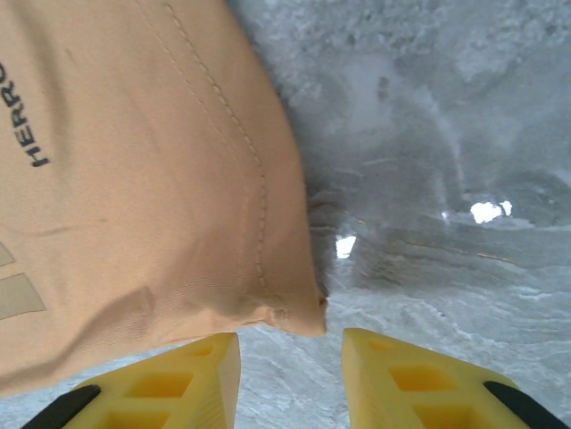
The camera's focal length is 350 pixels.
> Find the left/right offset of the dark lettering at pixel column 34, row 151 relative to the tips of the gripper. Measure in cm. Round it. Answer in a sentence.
Laterally, the dark lettering at pixel column 34, row 151 lies away from the gripper tips by 8 centimetres to the left.
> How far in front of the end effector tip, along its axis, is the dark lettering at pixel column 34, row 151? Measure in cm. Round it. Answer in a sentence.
The along-axis distance from the fingertips to the dark lettering at pixel column 34, row 151 works out to 3 centimetres.
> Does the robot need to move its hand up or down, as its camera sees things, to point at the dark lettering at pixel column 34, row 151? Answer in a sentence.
To line up on the dark lettering at pixel column 34, row 151, the camera view shows the gripper should go up.
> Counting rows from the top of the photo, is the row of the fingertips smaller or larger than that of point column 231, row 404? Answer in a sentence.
The row number is smaller for the fingertips.
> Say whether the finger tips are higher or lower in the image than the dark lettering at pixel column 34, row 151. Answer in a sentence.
In the image, the finger tips appear lower than the dark lettering at pixel column 34, row 151.
